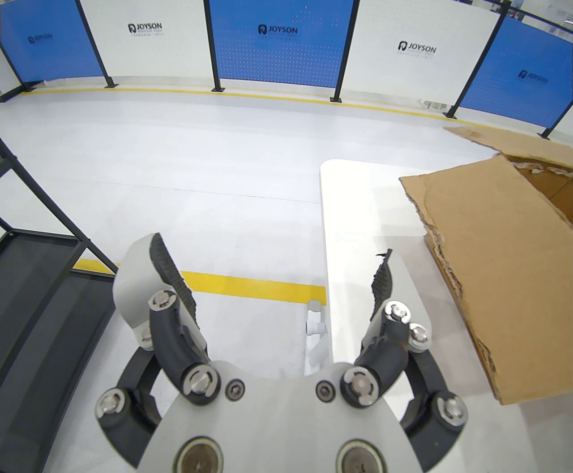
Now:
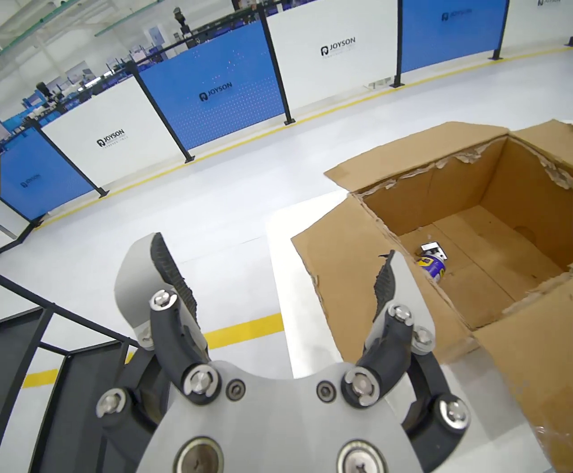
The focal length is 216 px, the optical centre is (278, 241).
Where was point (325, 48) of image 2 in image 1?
[404, 43]
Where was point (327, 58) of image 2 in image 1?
[401, 54]
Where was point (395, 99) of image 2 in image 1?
[444, 127]
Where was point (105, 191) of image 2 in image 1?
[114, 84]
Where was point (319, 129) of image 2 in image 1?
[362, 121]
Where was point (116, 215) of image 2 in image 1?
[117, 112]
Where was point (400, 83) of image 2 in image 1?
[453, 115]
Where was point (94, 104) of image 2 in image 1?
out of view
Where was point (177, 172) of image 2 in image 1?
[199, 96]
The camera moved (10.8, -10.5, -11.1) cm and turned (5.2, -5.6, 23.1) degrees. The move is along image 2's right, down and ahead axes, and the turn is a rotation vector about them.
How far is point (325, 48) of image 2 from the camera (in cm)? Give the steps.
Match in image 1: (404, 43)
Lens distortion: too large to triangulate
Estimated depth ≈ 218.4 cm
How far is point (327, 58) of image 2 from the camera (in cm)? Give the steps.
Match in image 1: (401, 54)
Lens distortion: too large to triangulate
Estimated depth ≈ 224.5 cm
